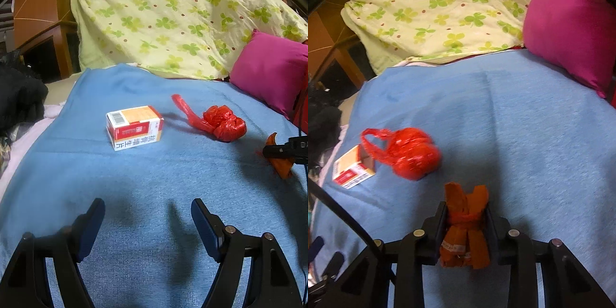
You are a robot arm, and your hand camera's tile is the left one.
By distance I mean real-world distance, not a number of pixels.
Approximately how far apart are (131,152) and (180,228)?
13.4 cm

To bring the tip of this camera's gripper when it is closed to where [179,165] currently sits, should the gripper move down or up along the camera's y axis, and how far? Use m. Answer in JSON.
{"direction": "up", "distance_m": 0.026}

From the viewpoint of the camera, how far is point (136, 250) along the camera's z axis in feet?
0.383

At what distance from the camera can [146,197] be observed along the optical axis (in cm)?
16.3

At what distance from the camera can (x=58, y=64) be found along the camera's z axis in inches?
23.15

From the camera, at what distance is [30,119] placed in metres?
0.369

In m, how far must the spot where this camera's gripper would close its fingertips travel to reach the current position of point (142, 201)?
0.034

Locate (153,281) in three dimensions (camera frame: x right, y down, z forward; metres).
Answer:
(0.001, 0.112, 0.093)

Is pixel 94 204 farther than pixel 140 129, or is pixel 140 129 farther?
pixel 140 129

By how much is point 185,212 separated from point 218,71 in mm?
819

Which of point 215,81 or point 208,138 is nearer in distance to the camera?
point 208,138

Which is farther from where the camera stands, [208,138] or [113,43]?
[113,43]

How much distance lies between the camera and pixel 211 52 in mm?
660

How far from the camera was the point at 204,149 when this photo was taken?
0.719ft

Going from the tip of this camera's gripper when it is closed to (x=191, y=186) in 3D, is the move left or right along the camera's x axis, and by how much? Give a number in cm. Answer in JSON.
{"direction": "right", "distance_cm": 5.3}

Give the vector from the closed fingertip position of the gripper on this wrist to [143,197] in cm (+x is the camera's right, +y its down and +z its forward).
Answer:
(-0.5, 0.8, 3.5)

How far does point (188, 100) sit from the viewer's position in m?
0.361

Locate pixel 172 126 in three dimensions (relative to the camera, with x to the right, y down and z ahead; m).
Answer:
(0.035, -0.053, 0.274)

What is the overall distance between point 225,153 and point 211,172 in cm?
4.8

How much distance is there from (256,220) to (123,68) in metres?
0.581

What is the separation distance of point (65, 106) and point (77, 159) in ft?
0.967

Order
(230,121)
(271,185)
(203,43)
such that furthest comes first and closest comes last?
(203,43) → (230,121) → (271,185)

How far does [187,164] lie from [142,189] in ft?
0.236

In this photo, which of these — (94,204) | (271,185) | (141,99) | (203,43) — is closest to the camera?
(94,204)

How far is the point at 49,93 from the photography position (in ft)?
1.561

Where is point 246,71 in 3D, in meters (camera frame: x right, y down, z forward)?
(0.370, -0.331, 0.425)

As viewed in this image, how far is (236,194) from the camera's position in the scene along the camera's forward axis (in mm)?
155
